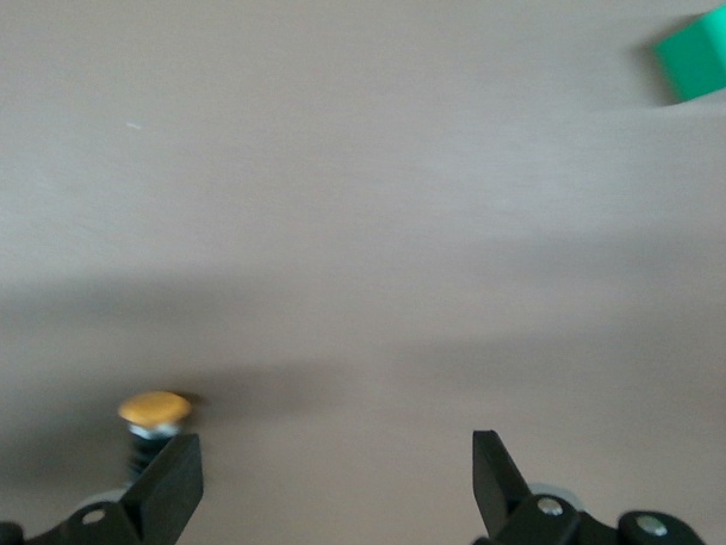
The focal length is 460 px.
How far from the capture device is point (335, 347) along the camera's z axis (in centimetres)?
34.3

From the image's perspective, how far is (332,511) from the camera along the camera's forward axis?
356mm

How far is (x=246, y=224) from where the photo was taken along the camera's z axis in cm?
33.0

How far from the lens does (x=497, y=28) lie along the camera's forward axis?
1.078ft

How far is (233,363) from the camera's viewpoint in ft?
1.111

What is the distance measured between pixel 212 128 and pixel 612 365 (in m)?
0.351

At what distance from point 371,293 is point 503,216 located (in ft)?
0.375

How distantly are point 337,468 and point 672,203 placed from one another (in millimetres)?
330

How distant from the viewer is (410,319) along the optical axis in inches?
13.60

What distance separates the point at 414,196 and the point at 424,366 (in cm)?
12.8

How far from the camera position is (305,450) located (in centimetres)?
35.0

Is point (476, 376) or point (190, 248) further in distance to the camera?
point (476, 376)

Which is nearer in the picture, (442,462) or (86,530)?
(86,530)

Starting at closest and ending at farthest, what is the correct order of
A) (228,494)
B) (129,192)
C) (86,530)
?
(86,530), (129,192), (228,494)

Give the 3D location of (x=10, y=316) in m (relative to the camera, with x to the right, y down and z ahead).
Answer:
(-0.248, 0.031, 0.324)

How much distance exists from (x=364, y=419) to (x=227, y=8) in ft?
1.015

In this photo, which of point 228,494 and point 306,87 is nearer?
point 306,87

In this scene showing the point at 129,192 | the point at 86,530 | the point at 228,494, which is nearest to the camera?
the point at 86,530

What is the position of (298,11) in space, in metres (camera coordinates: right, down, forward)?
(-0.045, -0.181, 0.318)

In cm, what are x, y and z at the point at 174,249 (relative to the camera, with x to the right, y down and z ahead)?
(-13.4, -1.6, 32.8)

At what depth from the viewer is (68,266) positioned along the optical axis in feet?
1.061

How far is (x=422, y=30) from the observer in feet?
1.066

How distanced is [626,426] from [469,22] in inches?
13.21
